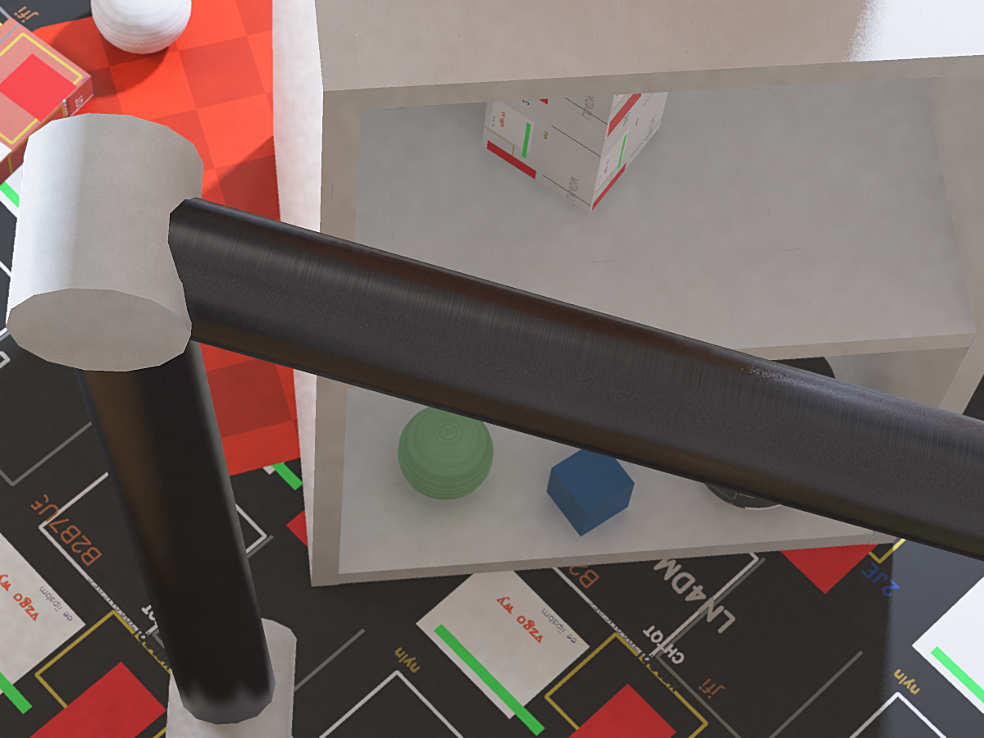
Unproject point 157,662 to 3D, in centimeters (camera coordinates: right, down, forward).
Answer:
(-19.5, 17.1, 154.5)

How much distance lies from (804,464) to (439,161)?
49.2cm

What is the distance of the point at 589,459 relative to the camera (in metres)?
1.56

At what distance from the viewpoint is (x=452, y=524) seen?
5.178 ft

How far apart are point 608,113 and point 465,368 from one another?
0.39m

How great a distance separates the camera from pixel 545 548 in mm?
1576

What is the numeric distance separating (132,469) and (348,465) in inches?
21.61

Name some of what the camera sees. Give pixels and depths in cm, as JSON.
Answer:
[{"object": "cube", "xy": [589, 489], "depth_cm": 155.6}]

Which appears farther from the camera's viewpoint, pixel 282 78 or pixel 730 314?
pixel 282 78

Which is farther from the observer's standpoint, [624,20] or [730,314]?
[730,314]

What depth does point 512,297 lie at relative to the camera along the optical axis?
0.93 metres

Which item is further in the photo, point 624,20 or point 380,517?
point 380,517

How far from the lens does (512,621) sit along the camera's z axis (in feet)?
5.16

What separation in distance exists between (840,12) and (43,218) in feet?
1.25

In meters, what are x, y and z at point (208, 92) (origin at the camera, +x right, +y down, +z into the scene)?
(-0.183, -0.179, 1.718)

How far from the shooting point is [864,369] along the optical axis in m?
1.59

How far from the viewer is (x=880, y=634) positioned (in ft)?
5.20

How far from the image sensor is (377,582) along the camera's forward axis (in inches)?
62.05
